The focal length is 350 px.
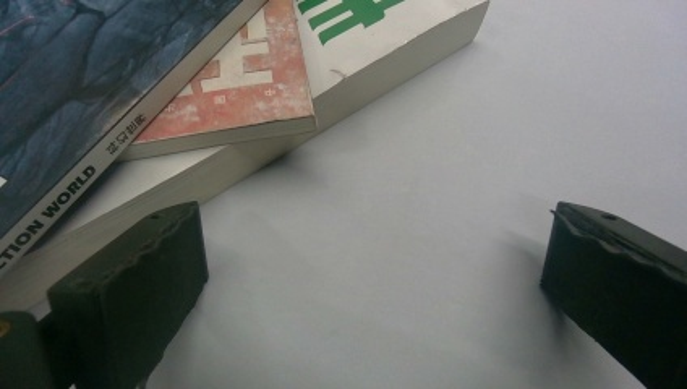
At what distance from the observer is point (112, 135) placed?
0.263ft

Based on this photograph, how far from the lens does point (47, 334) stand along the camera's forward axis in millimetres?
52

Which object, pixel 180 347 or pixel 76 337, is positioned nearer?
pixel 76 337

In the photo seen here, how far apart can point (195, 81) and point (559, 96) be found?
0.121 meters

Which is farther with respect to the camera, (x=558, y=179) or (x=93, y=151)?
(x=558, y=179)

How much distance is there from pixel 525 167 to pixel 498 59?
0.047m

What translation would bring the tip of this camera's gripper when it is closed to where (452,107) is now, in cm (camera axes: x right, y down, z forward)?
(2.9, -3.6, 0.9)

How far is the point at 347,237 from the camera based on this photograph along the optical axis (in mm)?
101

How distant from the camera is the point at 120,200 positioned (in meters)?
0.085

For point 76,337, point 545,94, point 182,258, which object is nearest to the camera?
point 76,337

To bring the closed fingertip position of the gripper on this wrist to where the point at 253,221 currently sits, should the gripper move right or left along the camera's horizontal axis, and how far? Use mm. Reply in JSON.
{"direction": "left", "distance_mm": 35}

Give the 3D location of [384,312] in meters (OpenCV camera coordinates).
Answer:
(0.011, 0.031, 0.092)

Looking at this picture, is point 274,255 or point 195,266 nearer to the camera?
point 195,266

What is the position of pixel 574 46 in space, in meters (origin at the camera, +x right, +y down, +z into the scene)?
(0.090, -0.057, 0.136)

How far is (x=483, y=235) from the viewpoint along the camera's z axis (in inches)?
3.98

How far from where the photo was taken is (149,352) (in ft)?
0.207

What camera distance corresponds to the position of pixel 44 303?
81 mm

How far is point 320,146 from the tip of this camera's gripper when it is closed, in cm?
2.7

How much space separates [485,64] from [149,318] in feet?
0.433

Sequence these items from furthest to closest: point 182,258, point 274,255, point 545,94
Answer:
point 545,94 → point 274,255 → point 182,258

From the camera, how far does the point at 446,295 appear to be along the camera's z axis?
94 millimetres

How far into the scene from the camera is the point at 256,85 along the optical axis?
3.71 inches

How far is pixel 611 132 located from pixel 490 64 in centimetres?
4.7

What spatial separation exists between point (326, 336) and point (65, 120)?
0.080m

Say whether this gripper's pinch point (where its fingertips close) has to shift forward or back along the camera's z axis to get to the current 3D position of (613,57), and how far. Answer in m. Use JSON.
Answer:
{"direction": "forward", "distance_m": 0.021}

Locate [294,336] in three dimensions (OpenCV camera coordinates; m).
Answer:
(-0.012, 0.036, 0.089)
